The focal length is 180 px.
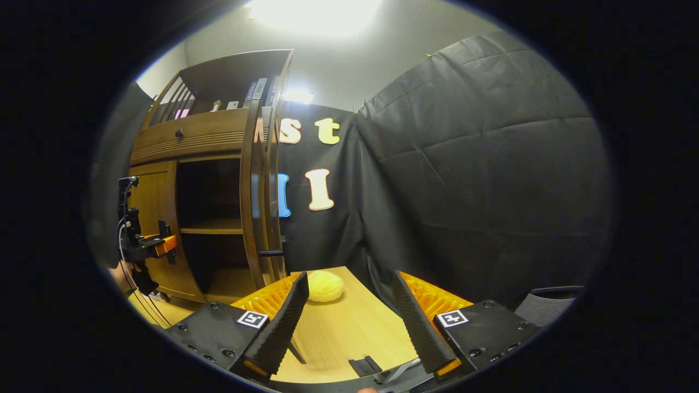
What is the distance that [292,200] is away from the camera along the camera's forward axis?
1208mm

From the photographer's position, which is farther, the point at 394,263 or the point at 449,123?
the point at 394,263

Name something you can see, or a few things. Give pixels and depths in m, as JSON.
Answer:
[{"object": "pale wooden table", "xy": [350, 327], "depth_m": 0.429}]

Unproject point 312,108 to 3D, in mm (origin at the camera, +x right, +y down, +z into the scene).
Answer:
(-348, -930, 1343)

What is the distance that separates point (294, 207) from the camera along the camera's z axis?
1212 millimetres

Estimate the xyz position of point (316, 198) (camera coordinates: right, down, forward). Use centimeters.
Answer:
(-25.5, -1.8, 126.9)

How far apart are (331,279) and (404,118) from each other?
1.008 metres

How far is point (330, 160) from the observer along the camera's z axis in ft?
4.456

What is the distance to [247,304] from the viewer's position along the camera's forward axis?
0.077 metres

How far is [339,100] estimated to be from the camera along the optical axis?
1.556 metres

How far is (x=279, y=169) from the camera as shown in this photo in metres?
1.171

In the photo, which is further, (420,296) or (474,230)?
(474,230)

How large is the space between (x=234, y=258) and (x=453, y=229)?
3.560 feet

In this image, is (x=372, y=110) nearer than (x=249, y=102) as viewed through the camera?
No

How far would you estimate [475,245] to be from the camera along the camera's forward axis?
51.5 cm

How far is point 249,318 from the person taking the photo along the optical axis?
0.186 feet

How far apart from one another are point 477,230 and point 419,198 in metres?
0.341

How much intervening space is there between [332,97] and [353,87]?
303 millimetres
